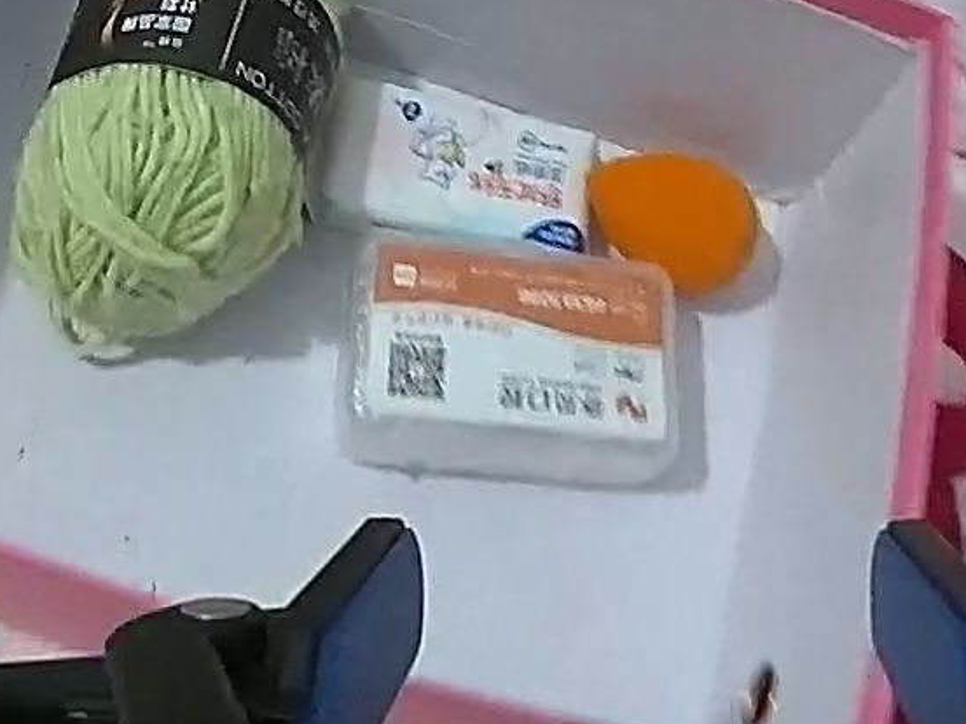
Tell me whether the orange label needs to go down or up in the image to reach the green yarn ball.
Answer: Up
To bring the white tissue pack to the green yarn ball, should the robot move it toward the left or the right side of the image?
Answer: Left
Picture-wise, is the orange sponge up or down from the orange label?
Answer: Up
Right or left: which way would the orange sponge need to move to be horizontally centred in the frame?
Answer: Left
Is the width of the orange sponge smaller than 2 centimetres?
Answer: No
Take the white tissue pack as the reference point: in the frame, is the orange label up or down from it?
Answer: Down
